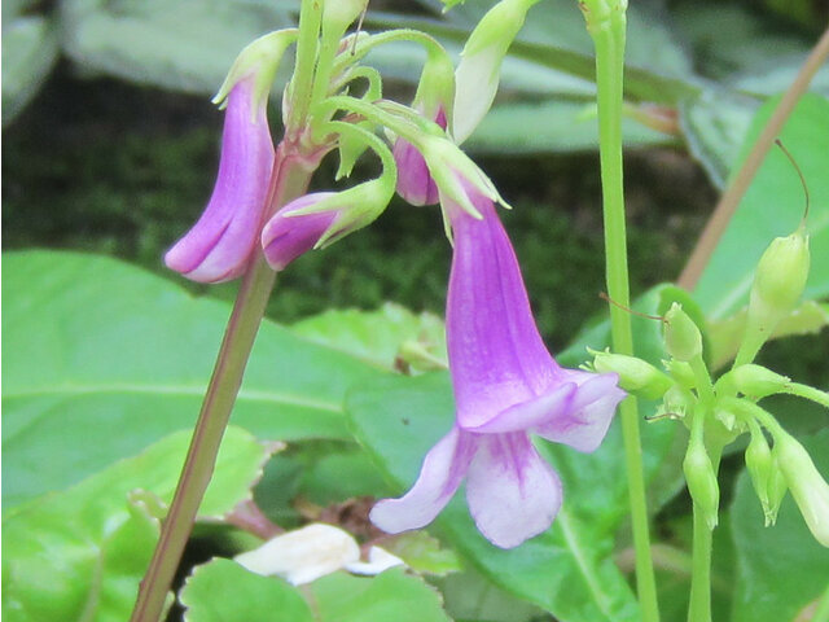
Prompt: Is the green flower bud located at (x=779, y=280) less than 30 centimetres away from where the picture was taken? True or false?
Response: true

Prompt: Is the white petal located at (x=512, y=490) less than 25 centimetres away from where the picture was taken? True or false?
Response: true

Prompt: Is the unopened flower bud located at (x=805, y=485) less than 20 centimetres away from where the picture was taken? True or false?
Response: true

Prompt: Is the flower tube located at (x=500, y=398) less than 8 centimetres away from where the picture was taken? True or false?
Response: false

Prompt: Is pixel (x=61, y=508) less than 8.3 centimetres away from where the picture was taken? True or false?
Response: false

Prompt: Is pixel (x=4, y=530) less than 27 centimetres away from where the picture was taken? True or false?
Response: true

